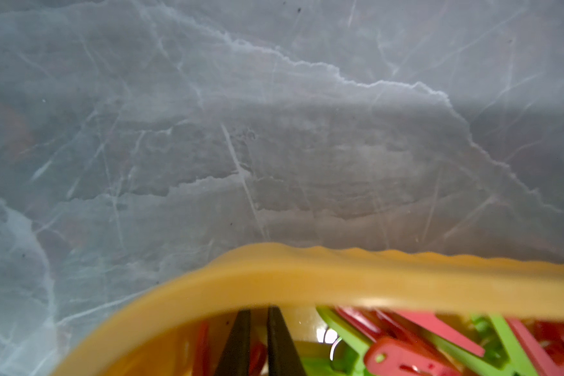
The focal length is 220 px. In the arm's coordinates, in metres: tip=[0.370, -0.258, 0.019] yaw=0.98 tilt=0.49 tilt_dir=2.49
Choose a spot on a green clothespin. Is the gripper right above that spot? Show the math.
Green clothespin: pixel (506, 368)
Going straight down, the gripper lands at: (263, 317)
Offset right in the picture ≈ 0.097 m
Offset up in the picture ≈ -0.015 m
Picture right, in the arm's axes = (cos(yaw), sin(yaw)) = (cos(0.98), sin(0.98)) = (0.557, 0.830)
Picture up, in the arm's axes = (-sin(yaw), cos(yaw)) = (-0.830, 0.557)
Move = offset right * picture right + offset up * picture up = 0.097 * (0.557, 0.830) + (-0.015) * (-0.830, 0.557) = (0.066, 0.072) m
New position = tip + move = (0.370, -0.258) + (0.066, 0.072) = (0.436, -0.186) m
Length of the move = sqrt(0.066^2 + 0.072^2) = 0.098 m
Lined up (within 0.02 m)? 0.098 >= 0.02, so no
